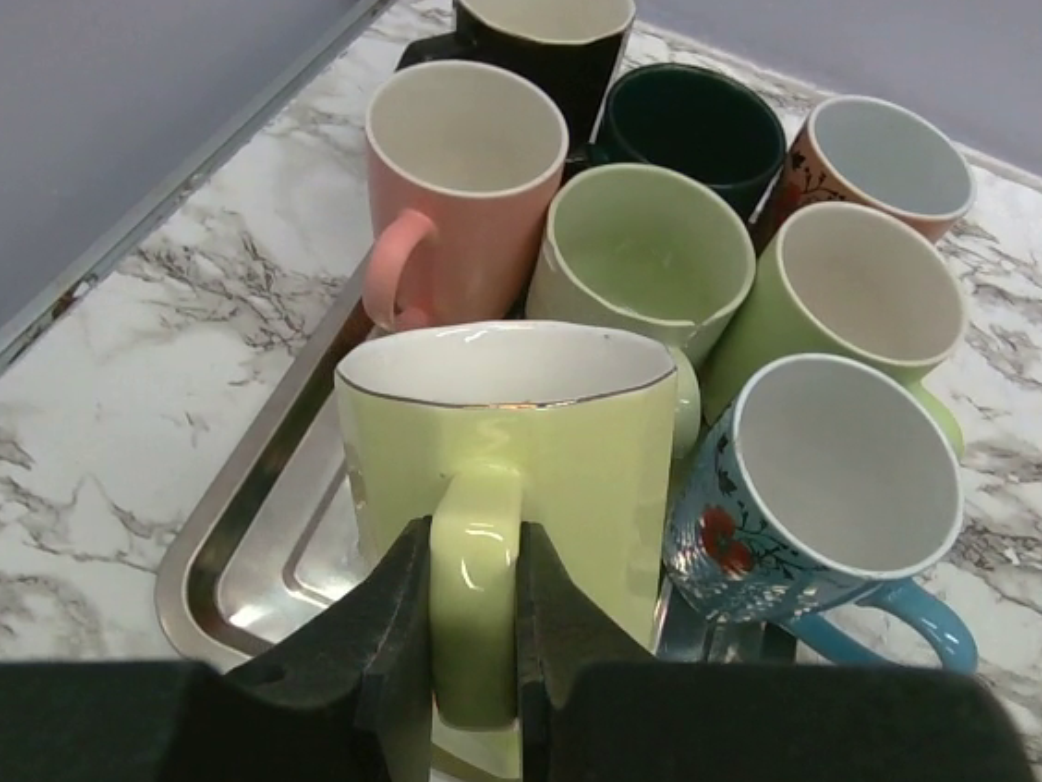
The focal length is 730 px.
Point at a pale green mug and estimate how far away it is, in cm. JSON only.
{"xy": [852, 285], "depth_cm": 32.2}
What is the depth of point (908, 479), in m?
0.253
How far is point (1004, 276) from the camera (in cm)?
45.3
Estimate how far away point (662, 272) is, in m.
0.348
